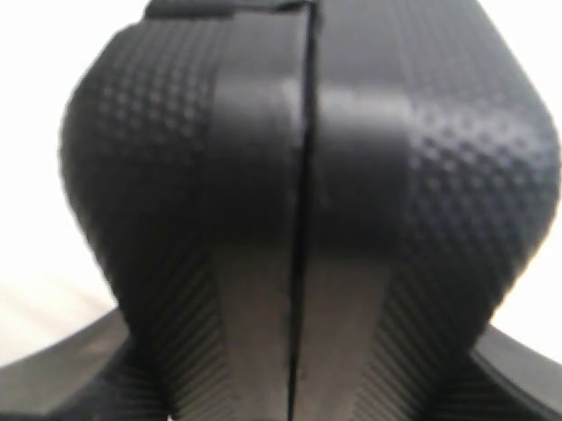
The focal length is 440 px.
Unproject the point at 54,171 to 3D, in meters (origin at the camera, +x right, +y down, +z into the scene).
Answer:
(-0.137, -0.023, 0.269)

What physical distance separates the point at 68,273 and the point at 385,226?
223mm

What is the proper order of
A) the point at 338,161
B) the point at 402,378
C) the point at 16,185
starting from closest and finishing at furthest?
the point at 338,161, the point at 402,378, the point at 16,185

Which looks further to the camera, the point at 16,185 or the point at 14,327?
the point at 16,185

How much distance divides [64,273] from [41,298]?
16mm

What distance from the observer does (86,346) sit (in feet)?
0.238

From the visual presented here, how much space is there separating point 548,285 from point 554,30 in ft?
0.985

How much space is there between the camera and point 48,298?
0.223 meters

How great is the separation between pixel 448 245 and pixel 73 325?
21.4cm

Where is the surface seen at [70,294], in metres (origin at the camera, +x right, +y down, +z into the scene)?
(-0.106, 0.043, 0.227)

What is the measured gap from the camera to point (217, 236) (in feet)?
0.169

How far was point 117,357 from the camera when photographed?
0.225 ft

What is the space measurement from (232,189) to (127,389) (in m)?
0.038

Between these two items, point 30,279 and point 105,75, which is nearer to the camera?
point 105,75

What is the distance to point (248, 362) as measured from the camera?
0.069 m

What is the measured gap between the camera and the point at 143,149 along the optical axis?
0.048 m

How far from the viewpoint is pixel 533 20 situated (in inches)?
19.76

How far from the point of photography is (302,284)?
0.186 ft

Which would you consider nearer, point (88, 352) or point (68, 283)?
point (88, 352)

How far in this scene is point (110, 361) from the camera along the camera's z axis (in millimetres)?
67

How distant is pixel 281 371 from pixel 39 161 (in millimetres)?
255

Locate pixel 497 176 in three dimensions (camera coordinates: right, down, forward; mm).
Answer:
(23, -4, 48)

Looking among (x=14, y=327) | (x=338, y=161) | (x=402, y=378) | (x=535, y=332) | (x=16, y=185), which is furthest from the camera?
(x=535, y=332)
